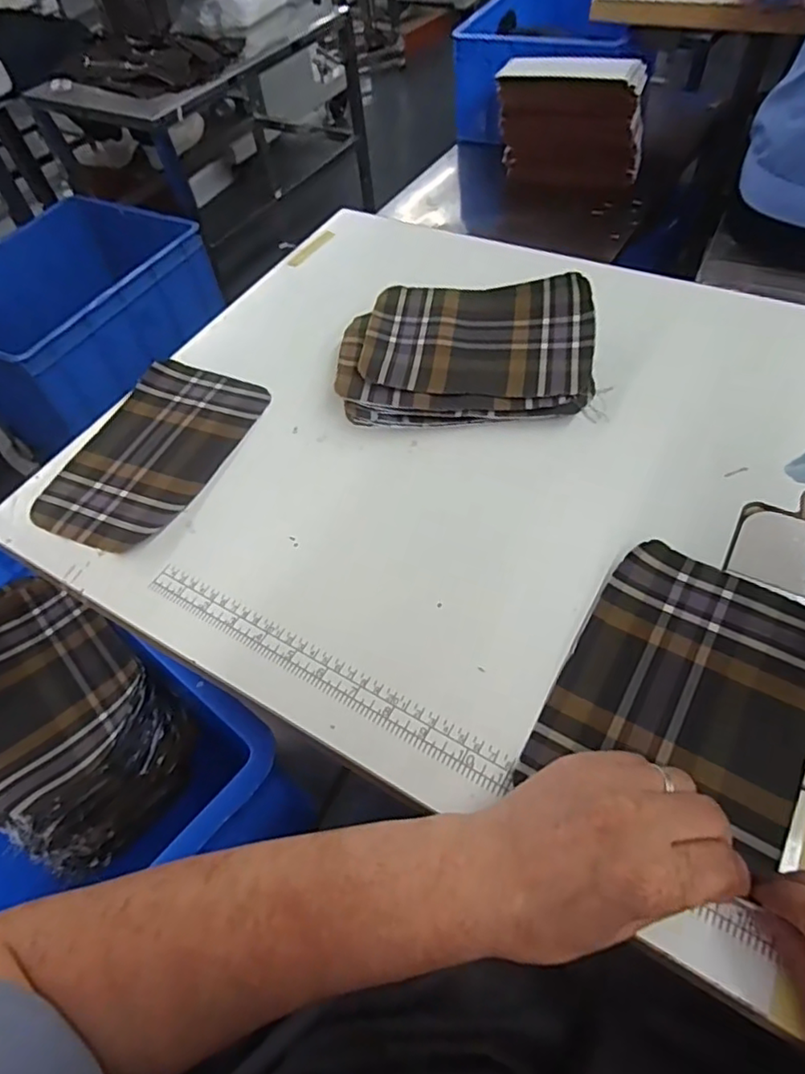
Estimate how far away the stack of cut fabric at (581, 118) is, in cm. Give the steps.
Edge pixels: (499, 126), (643, 126)
Actual size ≈ 28.3 cm
Size in pixels = 643 - 499 = 144 px
Focal length ≈ 600 px
Depth = focal length * actual size / size in pixels = 600 * 28.3 / 144 = 117.9 cm
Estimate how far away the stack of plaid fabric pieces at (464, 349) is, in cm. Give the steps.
Edge pixels: (337, 361), (595, 343)
Actual size ≈ 22.7 cm
Size in pixels = sqrt((595 - 337)^2 + (361 - 343)^2) = 259 px
Depth = focal length * actual size / size in pixels = 600 * 22.7 / 259 = 52.6 cm
